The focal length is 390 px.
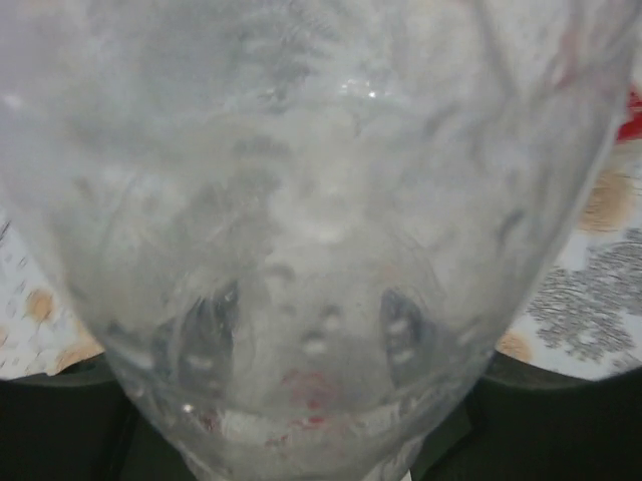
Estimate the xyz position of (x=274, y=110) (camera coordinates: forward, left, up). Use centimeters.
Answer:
(23.2, 2.3, 7.9)

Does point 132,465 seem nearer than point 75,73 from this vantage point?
Yes

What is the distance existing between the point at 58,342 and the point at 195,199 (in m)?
0.133

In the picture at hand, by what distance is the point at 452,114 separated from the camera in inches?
9.26

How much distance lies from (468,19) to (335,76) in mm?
94

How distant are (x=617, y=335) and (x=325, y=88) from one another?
0.218m

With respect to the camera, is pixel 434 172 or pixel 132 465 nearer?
pixel 132 465

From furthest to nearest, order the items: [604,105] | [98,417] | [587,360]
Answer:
[604,105] → [587,360] → [98,417]

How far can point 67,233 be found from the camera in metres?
0.230

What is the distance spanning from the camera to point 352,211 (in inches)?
9.14

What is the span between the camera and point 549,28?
0.780ft

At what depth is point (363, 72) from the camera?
0.777 feet

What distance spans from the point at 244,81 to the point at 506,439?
0.743 feet

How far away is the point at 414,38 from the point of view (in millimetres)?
243

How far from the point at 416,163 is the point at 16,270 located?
266 mm

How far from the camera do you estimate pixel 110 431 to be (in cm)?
7.3

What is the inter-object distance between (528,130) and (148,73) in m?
0.232

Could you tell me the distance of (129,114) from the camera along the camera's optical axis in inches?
9.39

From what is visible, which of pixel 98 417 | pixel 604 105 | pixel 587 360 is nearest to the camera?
pixel 98 417

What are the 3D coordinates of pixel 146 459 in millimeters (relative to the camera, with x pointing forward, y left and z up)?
(85, 36, -47)

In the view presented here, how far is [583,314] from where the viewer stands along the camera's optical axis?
220 millimetres

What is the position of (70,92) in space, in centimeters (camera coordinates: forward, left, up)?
(24.5, 15.3, 9.6)
